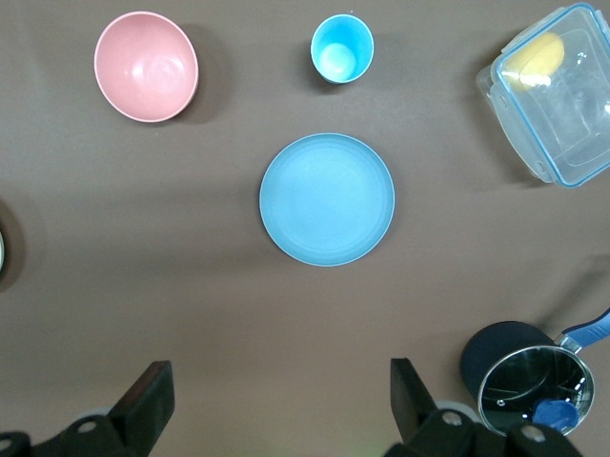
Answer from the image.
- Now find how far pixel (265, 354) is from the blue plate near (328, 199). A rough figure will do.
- 284 mm
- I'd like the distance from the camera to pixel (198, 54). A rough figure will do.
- 520 mm
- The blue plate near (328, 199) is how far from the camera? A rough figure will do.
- 560 mm
